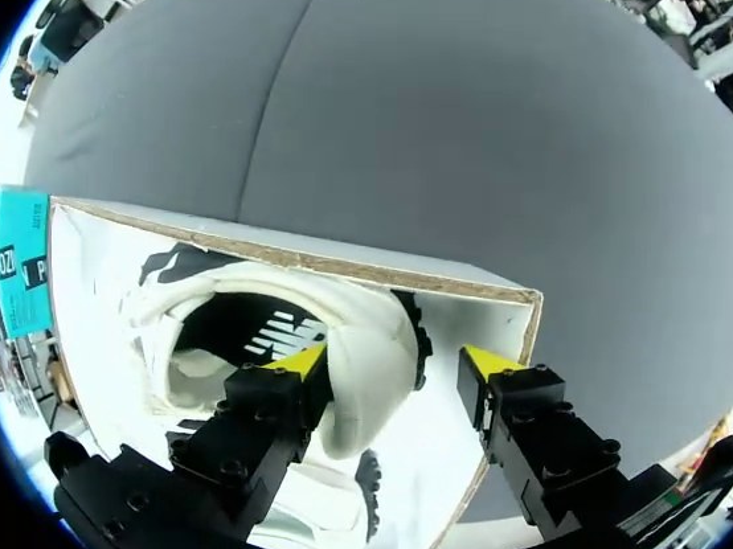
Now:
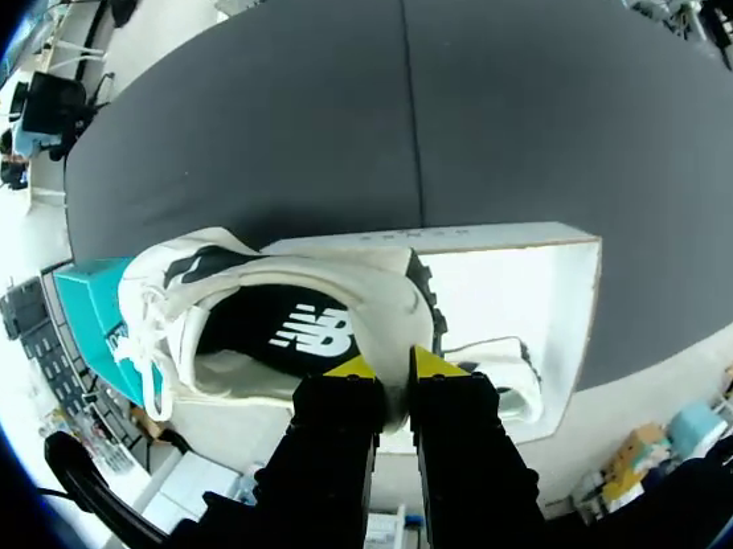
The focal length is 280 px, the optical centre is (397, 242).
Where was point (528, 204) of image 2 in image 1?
[414, 219]
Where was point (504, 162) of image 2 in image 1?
[384, 139]
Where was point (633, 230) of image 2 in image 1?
[612, 307]
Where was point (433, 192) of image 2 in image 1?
[260, 169]
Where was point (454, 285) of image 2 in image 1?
hidden
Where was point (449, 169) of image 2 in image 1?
[291, 139]
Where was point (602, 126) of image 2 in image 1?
[580, 125]
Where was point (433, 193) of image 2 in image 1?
[259, 171]
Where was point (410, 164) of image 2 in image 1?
[246, 126]
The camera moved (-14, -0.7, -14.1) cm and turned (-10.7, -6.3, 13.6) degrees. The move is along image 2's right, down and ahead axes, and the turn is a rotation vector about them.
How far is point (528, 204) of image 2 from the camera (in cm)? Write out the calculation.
Match in image 1: (414, 219)
Lens distortion: too large to triangulate
Depth by eye: about 32.1 cm
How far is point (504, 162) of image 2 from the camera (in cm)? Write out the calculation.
Match in image 1: (384, 139)
Lens distortion: too large to triangulate
Depth by eye: about 31.3 cm
